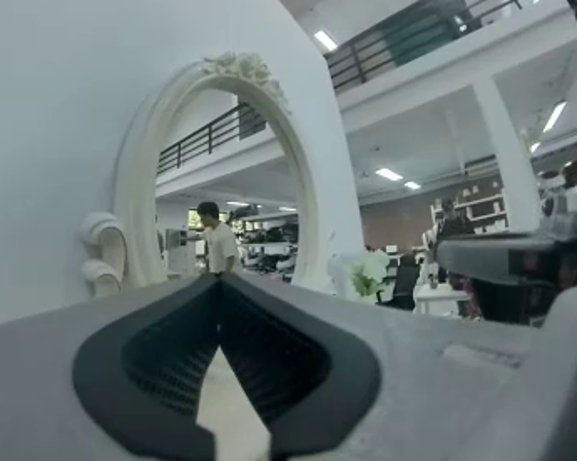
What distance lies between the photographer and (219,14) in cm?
48.5

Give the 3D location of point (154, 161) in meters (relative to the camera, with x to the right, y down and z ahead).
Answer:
(-0.193, -0.094, 0.321)

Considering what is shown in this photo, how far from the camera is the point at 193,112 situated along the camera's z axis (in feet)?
1.364

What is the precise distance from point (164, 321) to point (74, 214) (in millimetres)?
300

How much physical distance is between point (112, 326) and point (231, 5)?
0.825 meters

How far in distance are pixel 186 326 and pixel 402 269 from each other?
3.642 metres

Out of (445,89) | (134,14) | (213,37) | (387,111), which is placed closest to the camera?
(134,14)

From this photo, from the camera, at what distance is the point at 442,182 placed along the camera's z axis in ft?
13.000

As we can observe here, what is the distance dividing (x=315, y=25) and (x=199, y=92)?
147.50 inches

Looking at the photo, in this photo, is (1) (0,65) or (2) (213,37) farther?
(2) (213,37)

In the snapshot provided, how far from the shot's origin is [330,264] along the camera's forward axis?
704 mm

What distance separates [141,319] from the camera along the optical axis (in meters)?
0.072

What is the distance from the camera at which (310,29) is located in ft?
9.876

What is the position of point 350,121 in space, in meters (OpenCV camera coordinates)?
(0.639, -1.019, 2.320)

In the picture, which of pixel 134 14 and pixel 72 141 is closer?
pixel 72 141

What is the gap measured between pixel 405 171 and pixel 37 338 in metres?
4.204

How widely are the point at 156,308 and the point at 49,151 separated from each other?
32.0 cm

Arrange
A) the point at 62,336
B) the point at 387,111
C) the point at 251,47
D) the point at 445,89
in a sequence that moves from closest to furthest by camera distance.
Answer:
the point at 62,336 → the point at 251,47 → the point at 445,89 → the point at 387,111

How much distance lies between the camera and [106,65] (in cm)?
26.9

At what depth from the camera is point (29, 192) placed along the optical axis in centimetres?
20.8

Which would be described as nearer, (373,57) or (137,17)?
(137,17)

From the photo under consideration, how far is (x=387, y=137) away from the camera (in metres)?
2.561

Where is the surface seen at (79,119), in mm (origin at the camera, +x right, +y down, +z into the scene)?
(-290, -141, 249)
